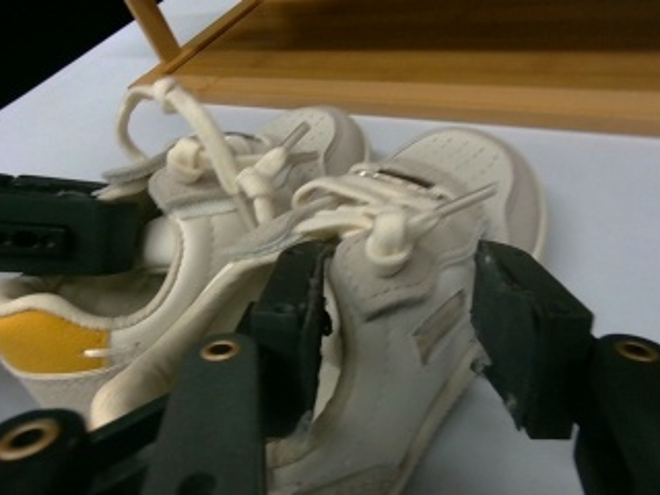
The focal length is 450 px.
Weighing the spot at pixel (x=318, y=364) against the spot at pixel (x=108, y=221) for camera distance, the nearer is the spot at pixel (x=318, y=364).
From where the picture was taken, the spot at pixel (x=170, y=184) is about 126 mm away.
From the look of it, the spot at pixel (x=223, y=116) is 304 mm from the camera.
